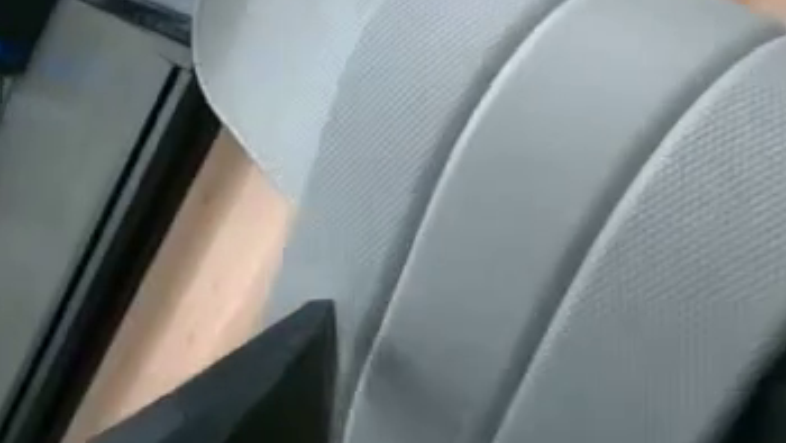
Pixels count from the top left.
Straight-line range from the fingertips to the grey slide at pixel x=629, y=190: 3 centimeters.
